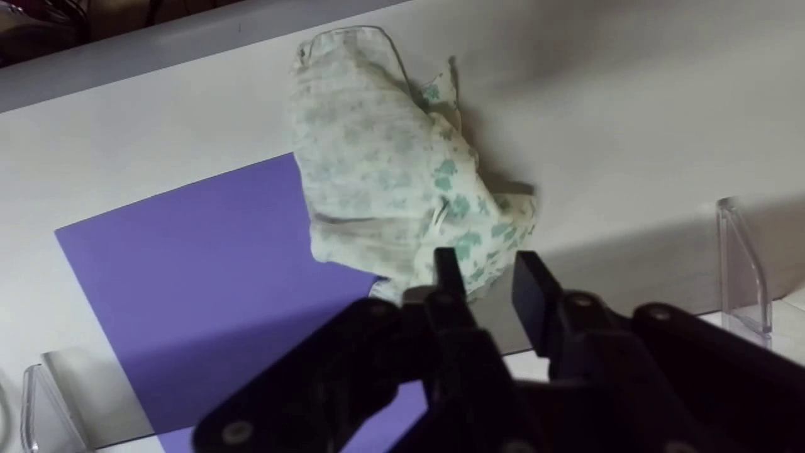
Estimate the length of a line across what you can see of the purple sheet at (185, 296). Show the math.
Real size ≈ 20.3 cm
Endpoints: (106, 337), (308, 234)
Size in the image = √((308 − 106)² + (337 − 234)²) = 227 px
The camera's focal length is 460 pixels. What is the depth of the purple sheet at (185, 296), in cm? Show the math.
Distance = focal length × real size / size in the image = 460 × 20.3 / 227 = 41.1 cm
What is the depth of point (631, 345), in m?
0.100
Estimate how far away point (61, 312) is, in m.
0.402
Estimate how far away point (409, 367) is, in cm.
12.2
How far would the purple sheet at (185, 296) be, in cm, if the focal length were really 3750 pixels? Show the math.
Distance = focal length × real size / size in the image = 3750 × 20.3 / 227 = 335.4 cm
